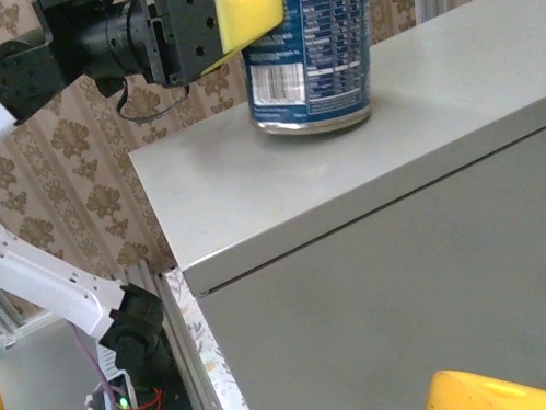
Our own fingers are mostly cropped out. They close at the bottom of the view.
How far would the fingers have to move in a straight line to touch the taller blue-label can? 215 millimetres
